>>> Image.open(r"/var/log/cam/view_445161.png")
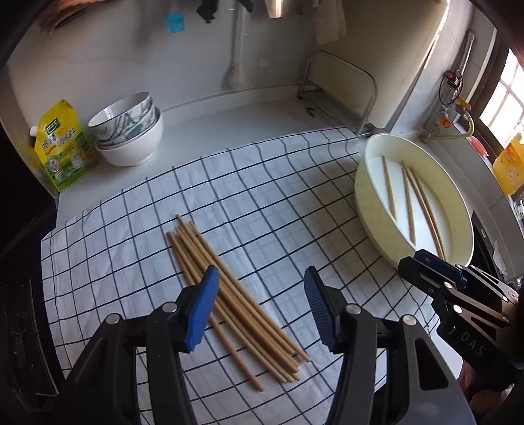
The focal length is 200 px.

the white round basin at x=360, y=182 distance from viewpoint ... 279 mm
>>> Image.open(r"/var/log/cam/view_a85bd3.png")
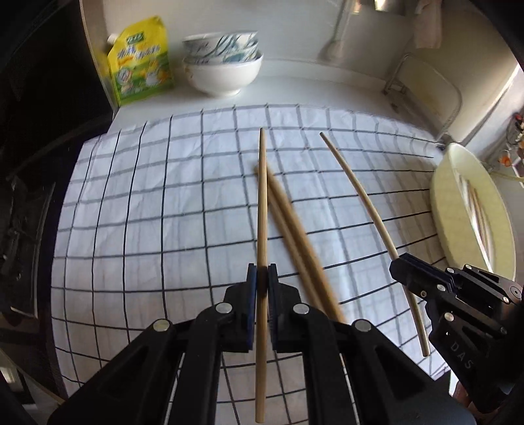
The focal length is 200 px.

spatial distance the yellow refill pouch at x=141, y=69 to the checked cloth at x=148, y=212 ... 308 mm
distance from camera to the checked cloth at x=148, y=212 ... 201 mm
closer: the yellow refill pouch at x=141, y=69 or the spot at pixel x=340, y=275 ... the spot at pixel x=340, y=275
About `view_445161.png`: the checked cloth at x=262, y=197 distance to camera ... 306 mm
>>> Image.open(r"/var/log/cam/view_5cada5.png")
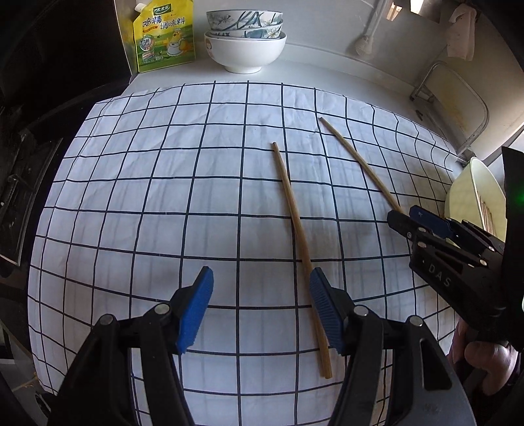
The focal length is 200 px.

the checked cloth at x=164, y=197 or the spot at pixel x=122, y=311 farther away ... the checked cloth at x=164, y=197
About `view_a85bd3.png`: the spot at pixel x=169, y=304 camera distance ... 163 mm
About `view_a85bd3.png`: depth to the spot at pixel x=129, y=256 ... 178 mm
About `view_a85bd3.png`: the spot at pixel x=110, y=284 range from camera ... 161 mm
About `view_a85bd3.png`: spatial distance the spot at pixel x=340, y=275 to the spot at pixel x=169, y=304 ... 172 mm
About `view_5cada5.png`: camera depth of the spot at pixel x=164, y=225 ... 166 mm
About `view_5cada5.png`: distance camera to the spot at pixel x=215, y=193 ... 183 mm
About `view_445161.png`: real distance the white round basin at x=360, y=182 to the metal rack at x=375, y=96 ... 210 mm
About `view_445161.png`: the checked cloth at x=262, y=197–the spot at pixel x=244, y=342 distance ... 206 mm
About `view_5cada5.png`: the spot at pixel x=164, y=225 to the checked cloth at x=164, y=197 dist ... 30 mm
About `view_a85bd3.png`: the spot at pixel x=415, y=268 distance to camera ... 110 mm
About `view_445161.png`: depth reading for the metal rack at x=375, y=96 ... 303 mm
